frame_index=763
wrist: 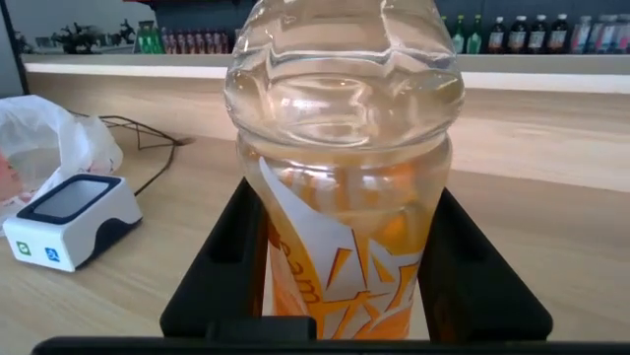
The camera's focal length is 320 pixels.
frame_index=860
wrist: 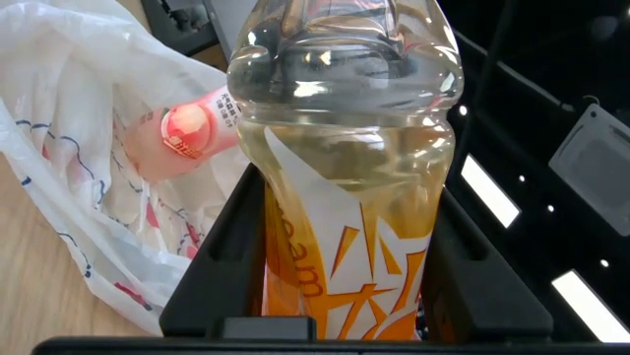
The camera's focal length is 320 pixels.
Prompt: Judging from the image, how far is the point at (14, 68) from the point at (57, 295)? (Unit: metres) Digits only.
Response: 0.141

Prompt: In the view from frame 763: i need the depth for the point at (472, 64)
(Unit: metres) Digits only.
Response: 0.424

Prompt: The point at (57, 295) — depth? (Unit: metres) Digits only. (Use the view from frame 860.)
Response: 0.172

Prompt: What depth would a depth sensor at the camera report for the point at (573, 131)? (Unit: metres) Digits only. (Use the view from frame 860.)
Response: 2.891

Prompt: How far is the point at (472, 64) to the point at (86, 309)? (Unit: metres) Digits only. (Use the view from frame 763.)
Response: 0.546

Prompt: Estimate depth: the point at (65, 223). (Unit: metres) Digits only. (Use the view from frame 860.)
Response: 0.179

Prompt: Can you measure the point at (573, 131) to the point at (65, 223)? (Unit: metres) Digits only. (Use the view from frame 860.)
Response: 3.707

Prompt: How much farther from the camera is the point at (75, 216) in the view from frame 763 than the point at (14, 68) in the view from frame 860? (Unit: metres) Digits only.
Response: 0.181

